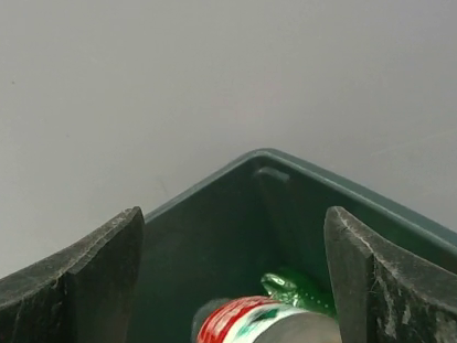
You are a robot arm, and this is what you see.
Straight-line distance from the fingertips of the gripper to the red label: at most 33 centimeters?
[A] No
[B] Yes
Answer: B
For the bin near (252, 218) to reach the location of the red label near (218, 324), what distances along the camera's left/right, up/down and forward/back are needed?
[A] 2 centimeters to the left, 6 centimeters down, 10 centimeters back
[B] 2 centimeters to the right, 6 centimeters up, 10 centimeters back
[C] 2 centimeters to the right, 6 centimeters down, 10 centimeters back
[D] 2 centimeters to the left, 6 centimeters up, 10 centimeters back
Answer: A
